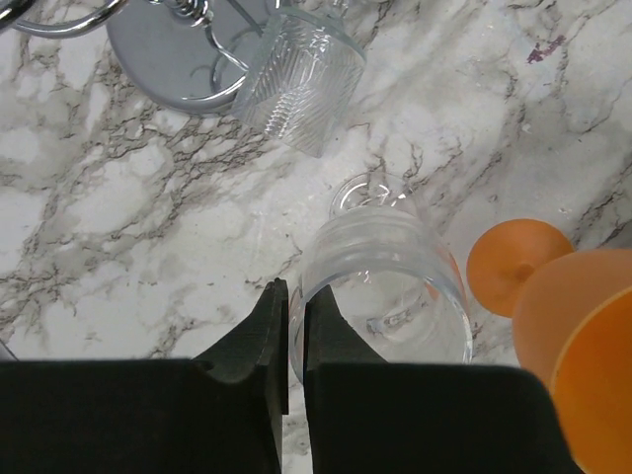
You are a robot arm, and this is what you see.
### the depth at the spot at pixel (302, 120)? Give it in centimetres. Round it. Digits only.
24

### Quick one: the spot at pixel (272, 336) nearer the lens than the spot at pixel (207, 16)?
Yep.

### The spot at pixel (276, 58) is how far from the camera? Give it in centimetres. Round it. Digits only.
23

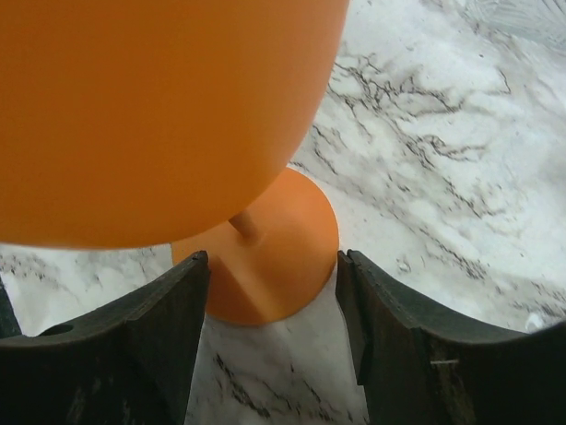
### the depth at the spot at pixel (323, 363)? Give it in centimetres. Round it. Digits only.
14

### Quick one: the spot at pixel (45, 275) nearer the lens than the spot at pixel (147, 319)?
Nope.

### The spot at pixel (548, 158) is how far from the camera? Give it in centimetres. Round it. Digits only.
16

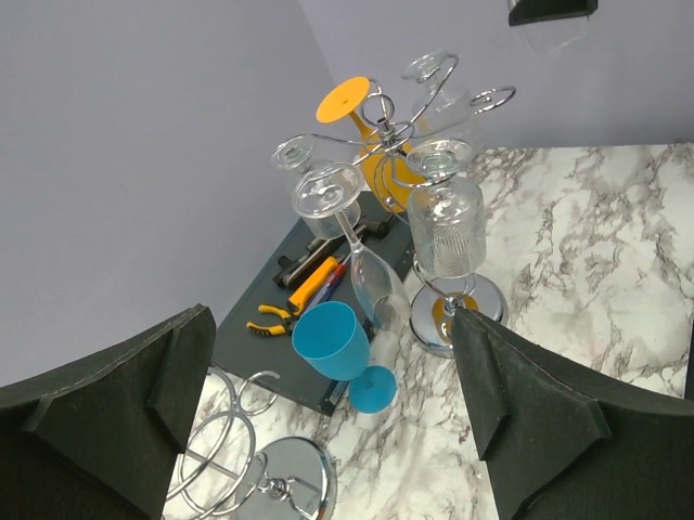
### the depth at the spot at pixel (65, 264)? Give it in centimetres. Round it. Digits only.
61

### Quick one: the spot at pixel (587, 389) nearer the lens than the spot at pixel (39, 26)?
Yep.

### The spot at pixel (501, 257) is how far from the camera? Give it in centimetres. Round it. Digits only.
69

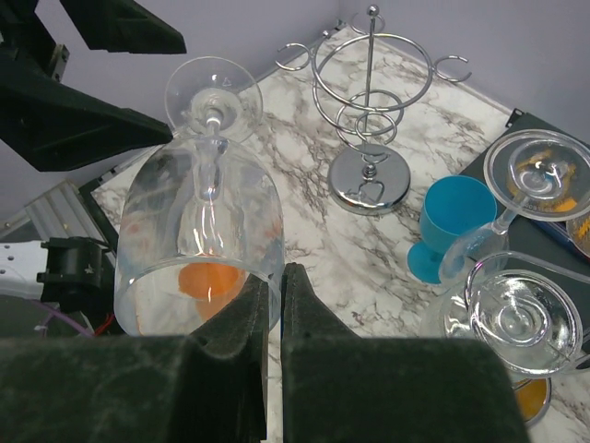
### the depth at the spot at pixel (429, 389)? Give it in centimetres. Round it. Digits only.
3

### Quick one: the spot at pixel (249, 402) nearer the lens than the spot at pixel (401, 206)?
Yep.

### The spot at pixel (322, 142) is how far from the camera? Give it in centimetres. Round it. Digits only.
71

